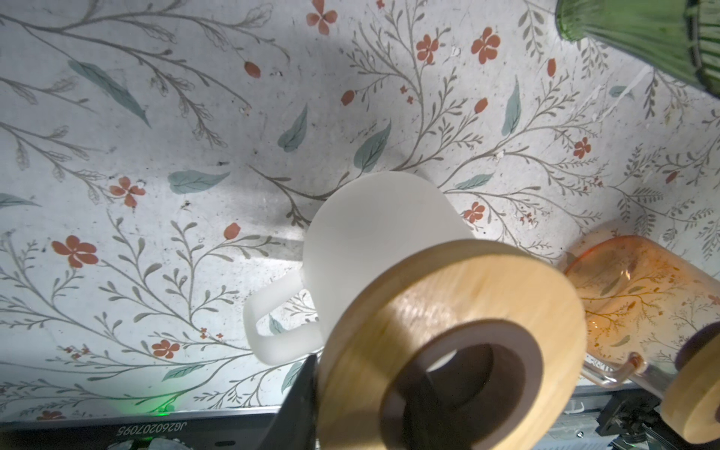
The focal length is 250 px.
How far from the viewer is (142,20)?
0.113 meters

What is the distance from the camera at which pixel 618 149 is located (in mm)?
189

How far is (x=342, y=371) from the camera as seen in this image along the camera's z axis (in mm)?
70

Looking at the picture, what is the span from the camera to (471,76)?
0.491 ft

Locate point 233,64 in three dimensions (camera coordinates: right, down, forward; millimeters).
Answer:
(-63, -75, 125)

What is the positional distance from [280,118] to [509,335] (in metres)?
0.138

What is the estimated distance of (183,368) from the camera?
183 mm

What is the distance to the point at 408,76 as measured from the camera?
0.469 ft

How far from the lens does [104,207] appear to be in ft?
0.449

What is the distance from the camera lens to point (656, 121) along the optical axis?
0.186 m

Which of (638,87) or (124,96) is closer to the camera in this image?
(124,96)

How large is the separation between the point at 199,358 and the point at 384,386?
0.172 m

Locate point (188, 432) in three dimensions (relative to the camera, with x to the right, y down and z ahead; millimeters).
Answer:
(-137, 155, 201)

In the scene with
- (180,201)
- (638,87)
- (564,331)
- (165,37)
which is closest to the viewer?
(564,331)

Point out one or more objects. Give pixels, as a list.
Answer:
- wooden ring [448,311]
- white mug [374,234]

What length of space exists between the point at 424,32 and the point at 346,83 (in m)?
0.049

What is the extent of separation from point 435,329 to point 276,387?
0.189m

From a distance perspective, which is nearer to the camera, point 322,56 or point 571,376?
point 571,376
